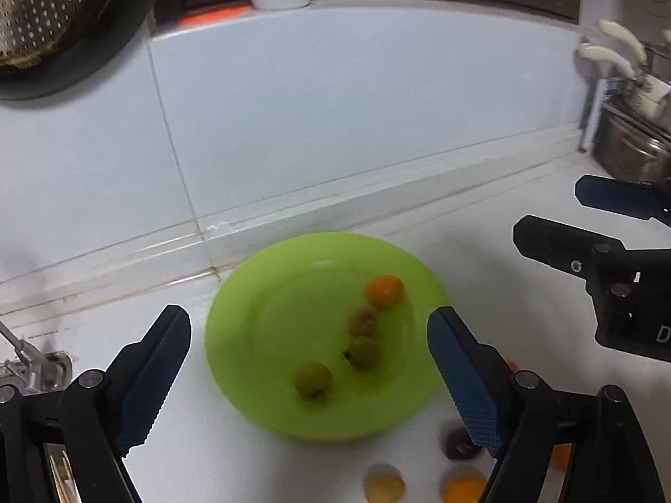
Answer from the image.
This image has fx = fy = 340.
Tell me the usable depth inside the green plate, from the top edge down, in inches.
0.6 inches.
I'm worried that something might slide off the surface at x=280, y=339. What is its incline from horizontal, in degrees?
3°.
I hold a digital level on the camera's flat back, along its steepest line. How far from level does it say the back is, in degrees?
46°.
